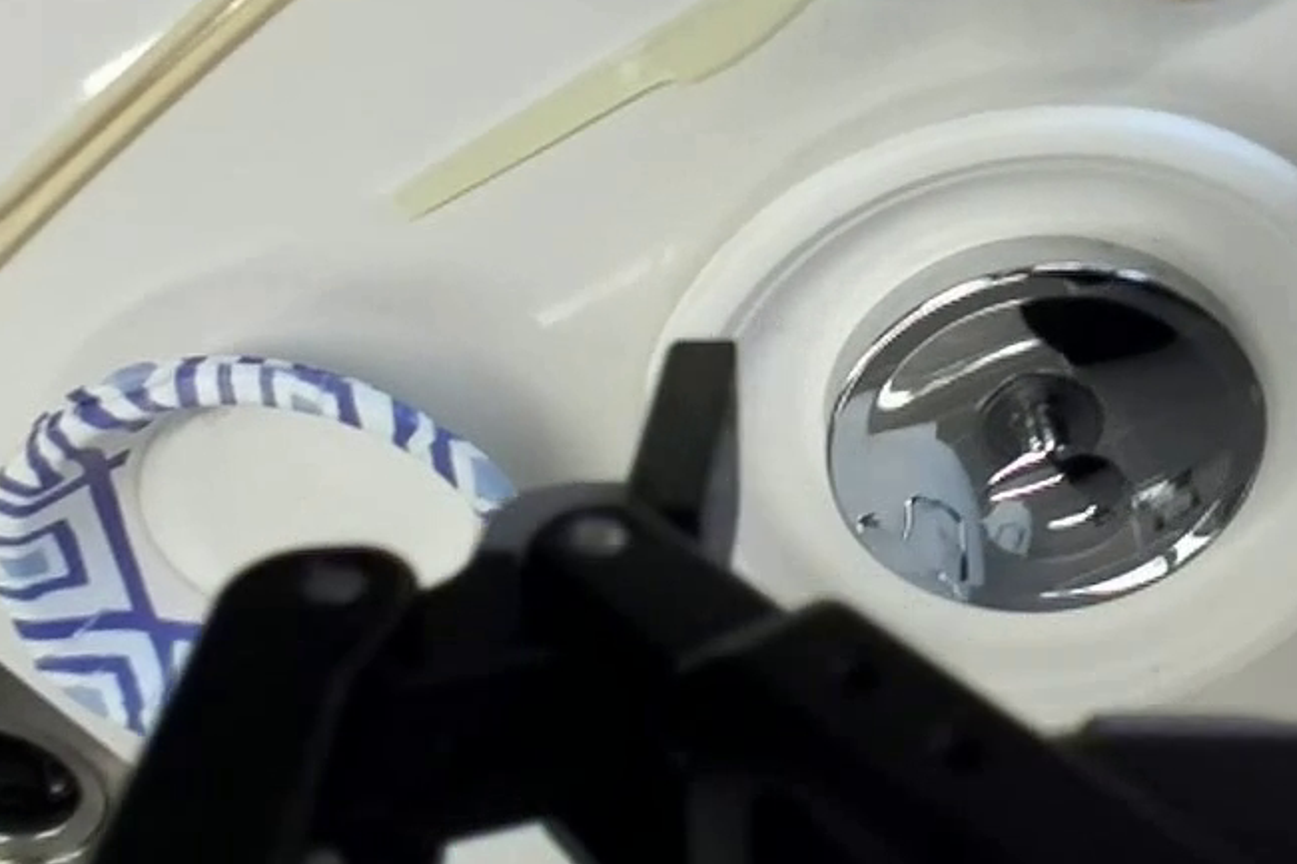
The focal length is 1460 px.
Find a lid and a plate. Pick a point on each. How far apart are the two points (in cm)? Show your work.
Lid: at (1048, 414), depth: about 43.6 cm
Plate: at (116, 543), depth: about 43.2 cm
Gap across the image: about 27.8 cm
Depth gap = 43.6 - 43.2 = 0.4 cm
Straight-line distance = sqrt(gap across the image^2 + depth gap^2) = sqrt(27.8^2 + 0.4^2) = 27.8 cm
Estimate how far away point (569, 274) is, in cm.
40.9
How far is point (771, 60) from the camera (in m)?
0.377
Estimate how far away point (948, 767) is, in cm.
8.3
